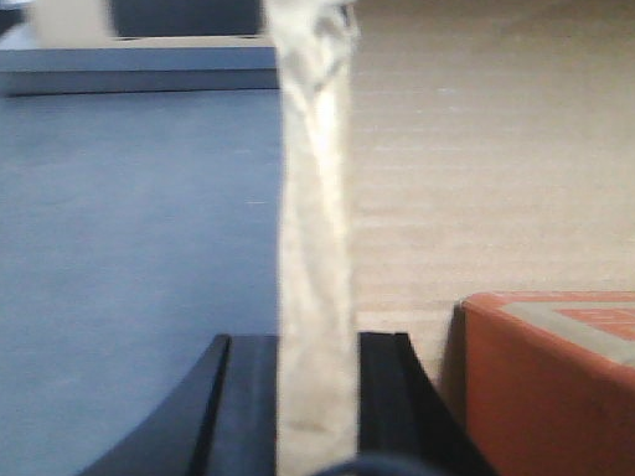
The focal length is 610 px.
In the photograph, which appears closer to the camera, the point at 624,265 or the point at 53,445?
the point at 624,265

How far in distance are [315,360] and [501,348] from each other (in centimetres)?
15.8

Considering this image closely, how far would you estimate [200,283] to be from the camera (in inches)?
26.31

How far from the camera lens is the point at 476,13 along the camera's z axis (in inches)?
10.38

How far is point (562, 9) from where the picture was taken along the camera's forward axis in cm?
26.9

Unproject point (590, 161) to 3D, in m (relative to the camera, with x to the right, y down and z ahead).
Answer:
(0.121, -0.034, 0.274)

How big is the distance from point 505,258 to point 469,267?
1.7 cm

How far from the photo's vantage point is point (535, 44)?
26.8 cm

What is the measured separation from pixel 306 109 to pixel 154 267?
2.088 feet

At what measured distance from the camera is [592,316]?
216 mm

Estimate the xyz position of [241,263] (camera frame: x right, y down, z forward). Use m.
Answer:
(-0.085, 0.028, 0.685)

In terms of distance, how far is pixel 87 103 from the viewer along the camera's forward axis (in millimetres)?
943

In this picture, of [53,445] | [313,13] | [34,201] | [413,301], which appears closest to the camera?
[313,13]

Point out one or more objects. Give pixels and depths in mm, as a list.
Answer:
- smaller orange-red printed box (587, 412): 168 mm
- tan corrugated cardboard box (512, 127): 270 mm

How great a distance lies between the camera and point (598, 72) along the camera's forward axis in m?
0.274

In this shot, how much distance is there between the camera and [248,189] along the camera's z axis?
0.797m

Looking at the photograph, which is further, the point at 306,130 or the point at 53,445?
the point at 53,445

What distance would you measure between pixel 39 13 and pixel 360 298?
85.1cm
